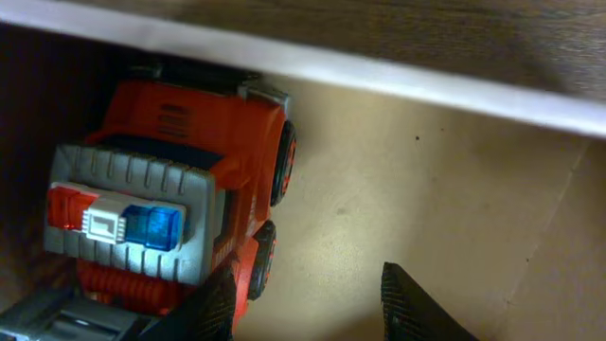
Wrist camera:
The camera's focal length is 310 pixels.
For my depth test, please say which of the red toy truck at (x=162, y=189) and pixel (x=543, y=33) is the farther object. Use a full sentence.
As for the red toy truck at (x=162, y=189) and pixel (x=543, y=33), the farther away is pixel (x=543, y=33).
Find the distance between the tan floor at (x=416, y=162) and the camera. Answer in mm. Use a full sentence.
From the lens, the tan floor at (x=416, y=162) is about 135mm away.
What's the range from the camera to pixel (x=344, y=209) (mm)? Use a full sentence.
From the viewpoint of this photo, pixel (x=344, y=209) is 143mm away.
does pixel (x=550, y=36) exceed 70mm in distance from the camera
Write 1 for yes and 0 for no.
1
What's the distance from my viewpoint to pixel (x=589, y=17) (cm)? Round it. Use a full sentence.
The estimated depth of pixel (x=589, y=17) from the camera is 11cm.
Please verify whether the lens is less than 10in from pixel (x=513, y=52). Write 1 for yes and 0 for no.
1
